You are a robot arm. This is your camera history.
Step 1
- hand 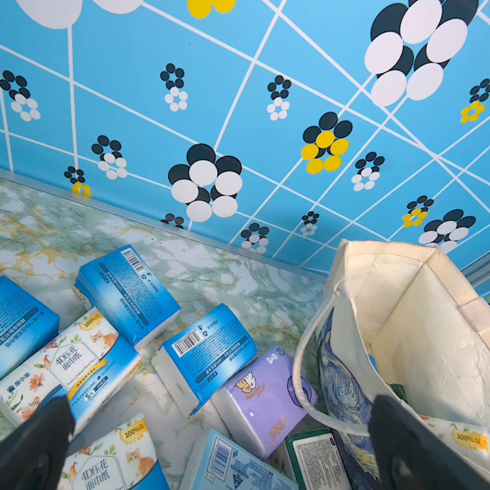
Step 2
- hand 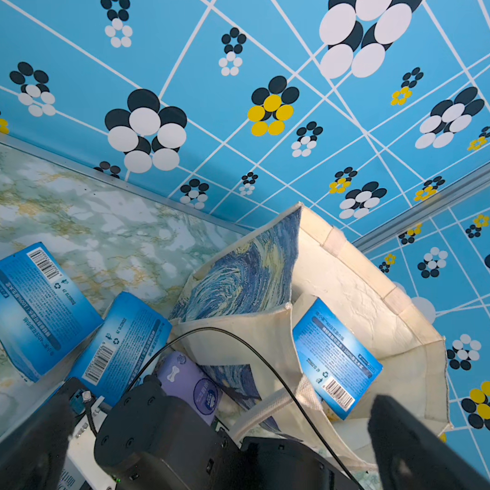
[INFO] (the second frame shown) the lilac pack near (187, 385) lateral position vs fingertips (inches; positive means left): 1.5
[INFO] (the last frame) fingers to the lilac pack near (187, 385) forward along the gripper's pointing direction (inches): 9.9
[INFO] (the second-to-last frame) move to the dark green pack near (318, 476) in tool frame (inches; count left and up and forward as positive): -5.5, -14.8, 7.0
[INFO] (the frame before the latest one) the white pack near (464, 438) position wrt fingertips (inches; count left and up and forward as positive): -11.7, -11.1, 6.6
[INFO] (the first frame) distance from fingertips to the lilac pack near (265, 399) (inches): 15.8
